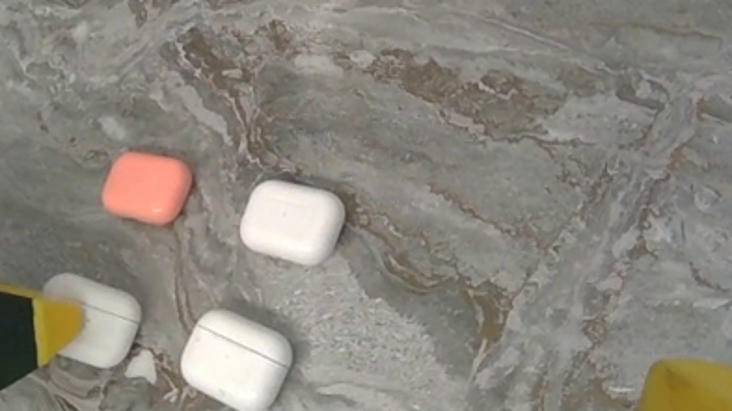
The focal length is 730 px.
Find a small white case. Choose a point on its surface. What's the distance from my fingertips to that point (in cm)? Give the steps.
Where the fingertips would meet: at (283, 401), depth ≈ 9.4 cm
Small white case: at (237, 359), depth ≈ 38.1 cm
Ahead = object depth − fingertip depth = 38.1 − 9.4 = 28.7 cm
Right of the fingertips ≈ -2.1 cm
Down from the fingertips ≈ 8.7 cm
Total distance = √(ahead² + right² + down²) = √(28.7² + (-2.1)² + 8.7²) = 30.1 cm
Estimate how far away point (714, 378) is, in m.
0.083
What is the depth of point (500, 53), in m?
0.438
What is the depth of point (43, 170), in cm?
53.1
